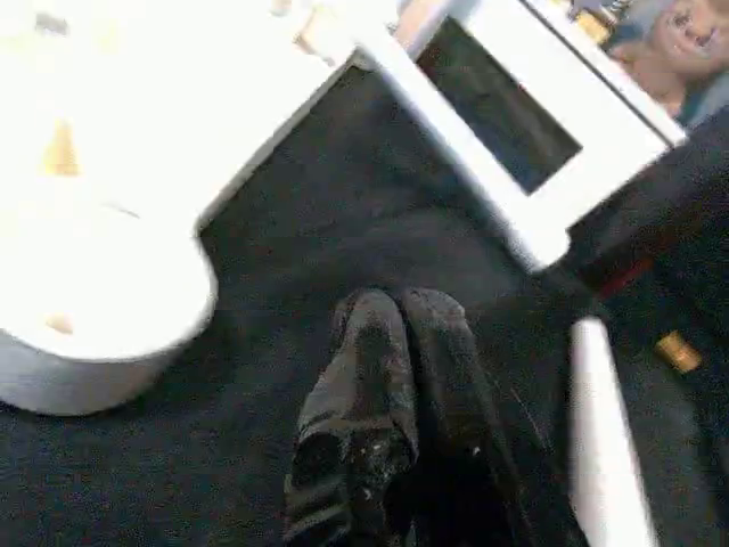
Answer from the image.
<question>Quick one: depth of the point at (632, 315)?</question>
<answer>That's 0.627 m.</answer>
